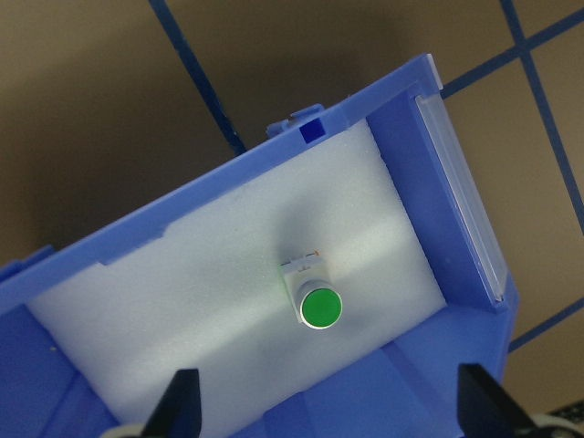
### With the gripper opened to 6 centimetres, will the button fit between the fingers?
Yep.

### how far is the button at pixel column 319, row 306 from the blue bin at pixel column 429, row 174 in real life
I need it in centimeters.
12 centimetres.

